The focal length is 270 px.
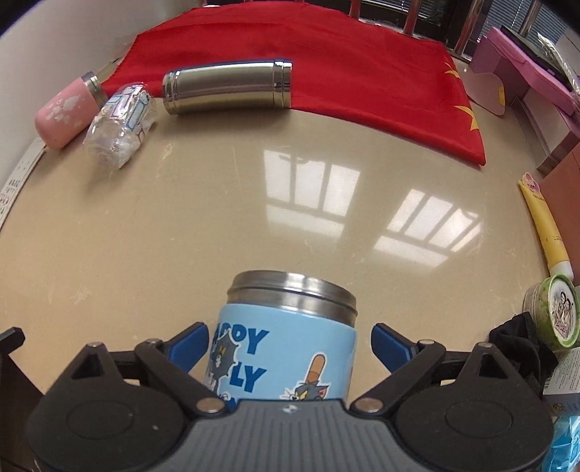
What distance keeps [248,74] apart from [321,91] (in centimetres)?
10.3

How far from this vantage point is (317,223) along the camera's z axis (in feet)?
0.745

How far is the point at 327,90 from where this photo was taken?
0.291 meters

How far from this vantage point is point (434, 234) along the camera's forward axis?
0.744 feet

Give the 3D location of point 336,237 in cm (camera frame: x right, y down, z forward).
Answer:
(3.8, -2.0, 22.3)

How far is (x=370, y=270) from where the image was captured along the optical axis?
213mm

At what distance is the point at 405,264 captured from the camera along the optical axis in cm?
21.5

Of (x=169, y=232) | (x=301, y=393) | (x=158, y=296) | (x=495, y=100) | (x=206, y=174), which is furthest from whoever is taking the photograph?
(x=495, y=100)

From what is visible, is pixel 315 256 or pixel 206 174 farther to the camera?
pixel 206 174

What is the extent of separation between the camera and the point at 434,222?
0.231 m

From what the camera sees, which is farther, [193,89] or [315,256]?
[193,89]

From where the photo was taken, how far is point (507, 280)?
211 millimetres

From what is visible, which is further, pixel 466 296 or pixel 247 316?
pixel 466 296

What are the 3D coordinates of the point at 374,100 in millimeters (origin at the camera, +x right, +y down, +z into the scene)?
(105, -203, 287)

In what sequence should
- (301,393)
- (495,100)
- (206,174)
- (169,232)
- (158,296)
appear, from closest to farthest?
(301,393) < (158,296) < (169,232) < (206,174) < (495,100)

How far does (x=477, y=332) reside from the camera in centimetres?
19.3

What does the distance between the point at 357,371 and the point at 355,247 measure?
0.329 ft

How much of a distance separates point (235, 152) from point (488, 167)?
313 mm

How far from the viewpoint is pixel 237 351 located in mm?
106

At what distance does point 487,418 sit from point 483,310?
20.8cm

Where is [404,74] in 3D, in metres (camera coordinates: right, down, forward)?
(0.173, -0.287, 0.314)

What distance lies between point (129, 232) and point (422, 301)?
270 millimetres

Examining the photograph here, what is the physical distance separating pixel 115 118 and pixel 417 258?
32.8cm
